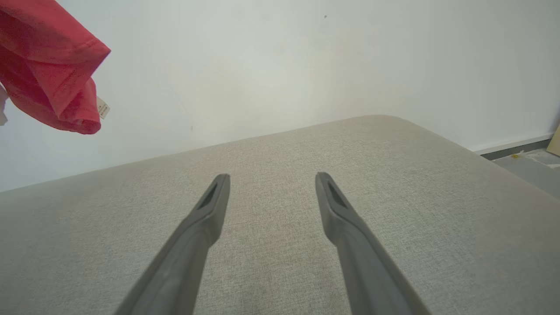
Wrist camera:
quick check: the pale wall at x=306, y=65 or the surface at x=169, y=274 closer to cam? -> The surface at x=169, y=274.
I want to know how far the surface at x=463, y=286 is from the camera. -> 0.152 m.
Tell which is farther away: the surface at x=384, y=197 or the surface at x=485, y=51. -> The surface at x=485, y=51.
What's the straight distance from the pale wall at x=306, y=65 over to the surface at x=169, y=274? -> 0.567 m.
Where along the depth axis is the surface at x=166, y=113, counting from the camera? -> 0.540 m.
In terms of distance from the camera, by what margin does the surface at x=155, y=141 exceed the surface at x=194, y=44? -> 0.093 m.
